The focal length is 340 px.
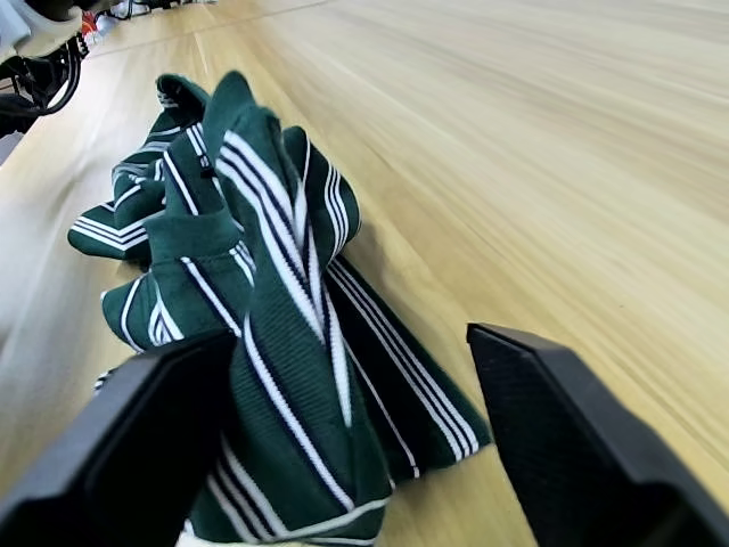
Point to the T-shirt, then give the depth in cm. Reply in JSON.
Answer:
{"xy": [262, 250], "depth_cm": 8.4}

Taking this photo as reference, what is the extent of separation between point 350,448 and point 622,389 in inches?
3.89

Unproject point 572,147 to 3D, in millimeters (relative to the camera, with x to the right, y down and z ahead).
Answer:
(131, -93, 217)

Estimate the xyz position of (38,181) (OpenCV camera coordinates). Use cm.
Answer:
(-30.4, -10.6, 31.9)

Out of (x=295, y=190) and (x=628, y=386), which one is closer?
(x=295, y=190)

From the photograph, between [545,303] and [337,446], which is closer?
[337,446]

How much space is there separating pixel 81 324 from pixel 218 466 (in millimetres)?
160

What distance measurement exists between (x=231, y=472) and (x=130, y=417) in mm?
30

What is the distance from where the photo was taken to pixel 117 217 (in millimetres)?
184

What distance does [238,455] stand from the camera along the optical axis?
7.9 cm

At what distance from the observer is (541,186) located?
197 millimetres

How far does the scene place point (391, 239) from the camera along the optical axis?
0.190m

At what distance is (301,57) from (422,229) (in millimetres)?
406

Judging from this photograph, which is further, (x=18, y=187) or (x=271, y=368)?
(x=18, y=187)

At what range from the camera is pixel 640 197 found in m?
0.175

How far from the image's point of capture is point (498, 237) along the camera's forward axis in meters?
0.176

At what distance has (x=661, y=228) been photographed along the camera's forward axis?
159 mm

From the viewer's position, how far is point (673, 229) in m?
0.158
